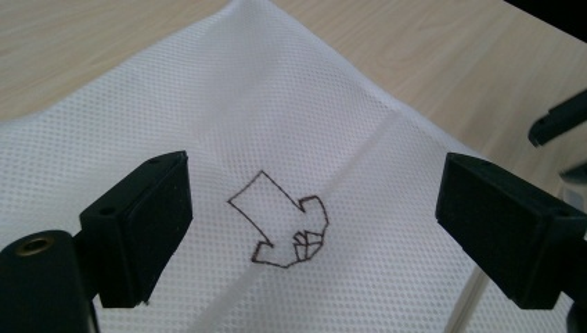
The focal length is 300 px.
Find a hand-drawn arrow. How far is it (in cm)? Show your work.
Location: (281, 229)
Edges: (262, 169), (299, 261)
Size in the image = √((299 − 262)² + (261 − 169)²) = 99 px
Real size ≈ 6.9 cm
Distance from the camera = focal length × real size ÷ size in the image = 300 × 6.9 ÷ 99 = 20.9 cm
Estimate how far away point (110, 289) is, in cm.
6.9
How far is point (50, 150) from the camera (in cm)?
20.9
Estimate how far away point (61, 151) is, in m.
0.210
